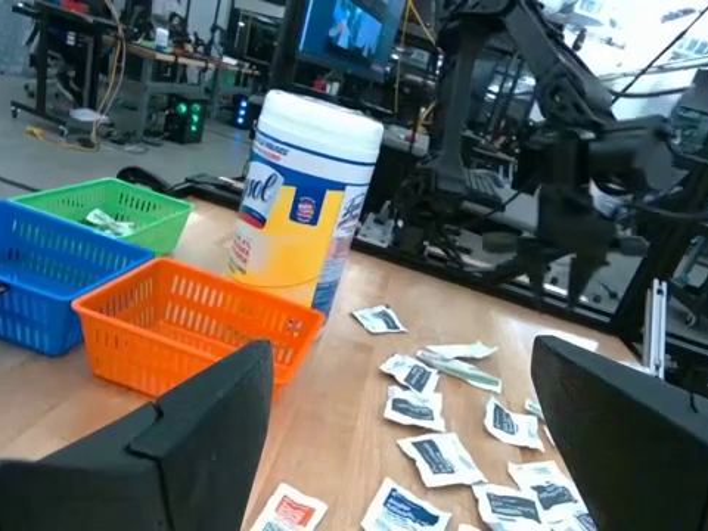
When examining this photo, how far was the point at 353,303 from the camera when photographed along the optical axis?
22.45 inches

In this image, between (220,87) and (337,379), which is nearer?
(337,379)

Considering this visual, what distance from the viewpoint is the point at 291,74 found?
1112 mm

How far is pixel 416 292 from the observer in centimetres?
65.9

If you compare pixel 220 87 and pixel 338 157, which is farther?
pixel 220 87

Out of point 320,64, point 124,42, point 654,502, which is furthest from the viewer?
point 124,42

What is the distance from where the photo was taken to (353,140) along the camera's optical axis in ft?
1.211

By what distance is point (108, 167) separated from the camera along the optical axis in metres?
3.050

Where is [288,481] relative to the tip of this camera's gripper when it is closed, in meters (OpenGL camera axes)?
(-0.051, -0.113, -0.183)

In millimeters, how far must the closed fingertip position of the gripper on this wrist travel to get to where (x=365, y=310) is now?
443

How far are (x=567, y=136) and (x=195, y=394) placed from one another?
1.803 ft

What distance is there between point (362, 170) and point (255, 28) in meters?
4.227

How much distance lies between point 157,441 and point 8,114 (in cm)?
446.1

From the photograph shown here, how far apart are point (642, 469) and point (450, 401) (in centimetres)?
37.2

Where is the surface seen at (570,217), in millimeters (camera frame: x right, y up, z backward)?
(237, 52, -521)

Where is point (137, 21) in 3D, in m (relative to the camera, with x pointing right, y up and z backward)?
(-1.567, 1.769, -3.458)

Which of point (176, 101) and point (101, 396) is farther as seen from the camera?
point (176, 101)

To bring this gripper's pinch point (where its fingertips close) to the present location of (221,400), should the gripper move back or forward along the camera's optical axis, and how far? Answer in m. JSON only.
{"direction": "back", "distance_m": 0.033}

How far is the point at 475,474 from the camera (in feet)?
1.125

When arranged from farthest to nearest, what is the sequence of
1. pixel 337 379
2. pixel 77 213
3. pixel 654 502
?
pixel 77 213 > pixel 337 379 > pixel 654 502

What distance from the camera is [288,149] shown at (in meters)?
0.367

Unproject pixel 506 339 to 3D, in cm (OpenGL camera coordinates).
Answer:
(19.1, -9.3, -59.5)

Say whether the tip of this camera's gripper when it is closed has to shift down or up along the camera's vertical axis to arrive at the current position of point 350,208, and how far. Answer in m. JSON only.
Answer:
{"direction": "up", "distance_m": 0.067}

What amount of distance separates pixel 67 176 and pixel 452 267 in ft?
8.871

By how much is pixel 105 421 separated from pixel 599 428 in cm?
29.9

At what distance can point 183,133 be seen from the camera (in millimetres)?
3957

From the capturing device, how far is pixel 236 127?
17.259ft
